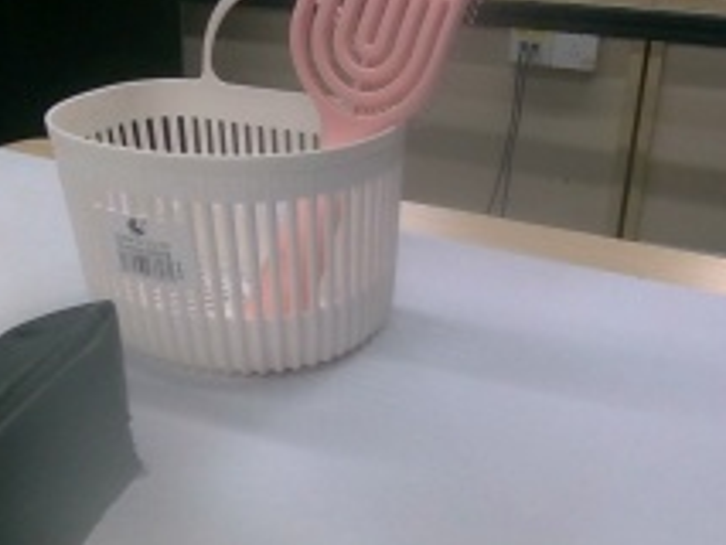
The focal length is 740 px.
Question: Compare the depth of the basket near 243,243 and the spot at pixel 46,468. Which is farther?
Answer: the basket near 243,243

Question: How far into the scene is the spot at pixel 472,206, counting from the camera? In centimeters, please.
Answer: roughly 164.1 cm

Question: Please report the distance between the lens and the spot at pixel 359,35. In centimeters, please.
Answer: roughly 31.4 cm

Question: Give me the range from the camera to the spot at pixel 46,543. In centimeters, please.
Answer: roughly 6.8 cm

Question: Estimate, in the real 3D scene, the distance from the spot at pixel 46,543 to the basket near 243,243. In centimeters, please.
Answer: roughly 22.4 cm

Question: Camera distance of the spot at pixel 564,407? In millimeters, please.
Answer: roughly 294 mm

